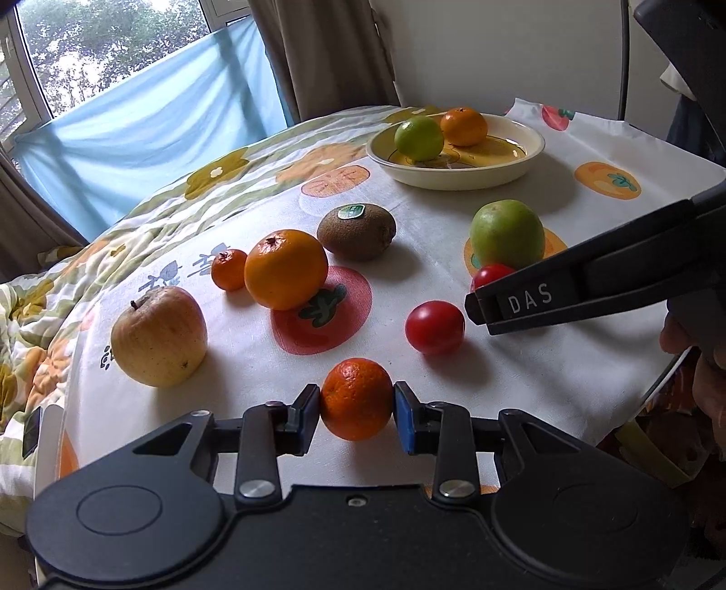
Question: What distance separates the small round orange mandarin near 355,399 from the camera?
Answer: Close to 137 millimetres.

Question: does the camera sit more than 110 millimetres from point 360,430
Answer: yes

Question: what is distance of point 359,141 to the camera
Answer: 967 millimetres.

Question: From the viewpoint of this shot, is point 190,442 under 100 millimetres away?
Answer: yes

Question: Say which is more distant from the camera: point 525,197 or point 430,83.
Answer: Point 430,83.

